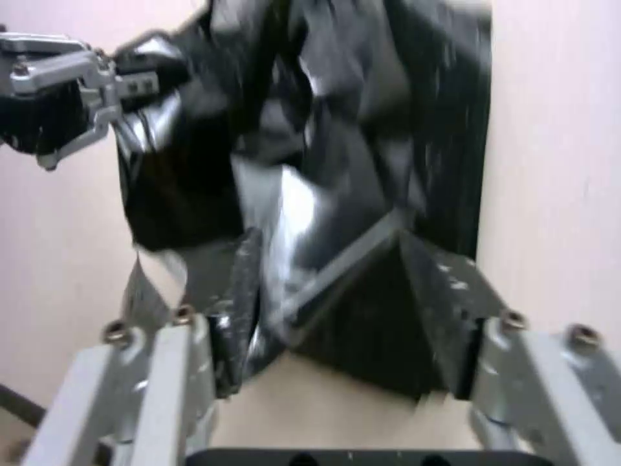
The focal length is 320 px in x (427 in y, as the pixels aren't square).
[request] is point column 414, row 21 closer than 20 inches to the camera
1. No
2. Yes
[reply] 2.
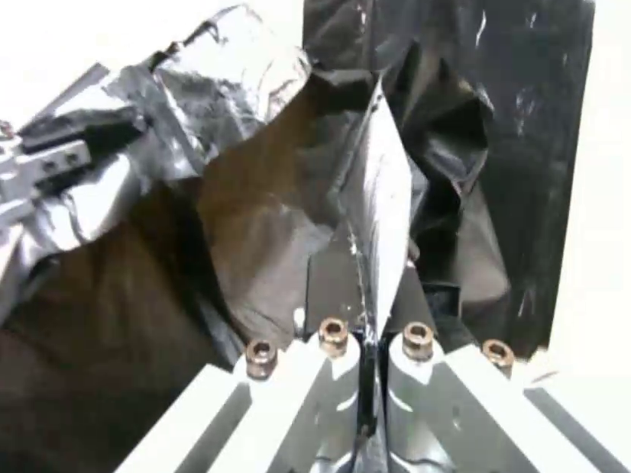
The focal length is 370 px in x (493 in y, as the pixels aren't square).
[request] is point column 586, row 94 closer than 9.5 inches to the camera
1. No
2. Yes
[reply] 1.
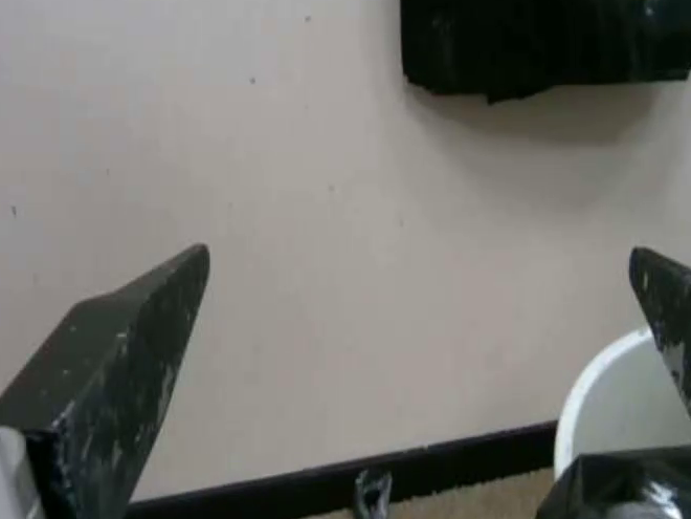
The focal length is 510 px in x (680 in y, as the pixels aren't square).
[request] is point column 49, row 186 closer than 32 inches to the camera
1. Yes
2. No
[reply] 1.
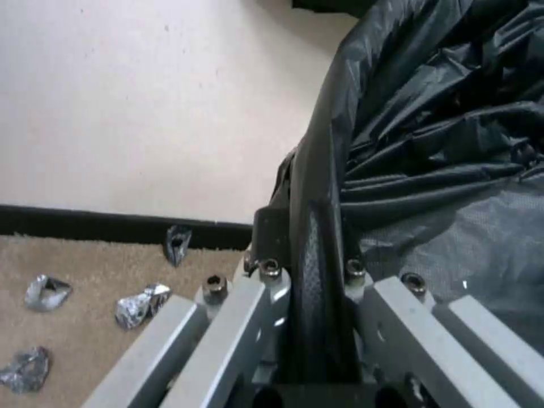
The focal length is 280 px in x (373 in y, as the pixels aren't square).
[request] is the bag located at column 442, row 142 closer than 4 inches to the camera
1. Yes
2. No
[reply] 2.
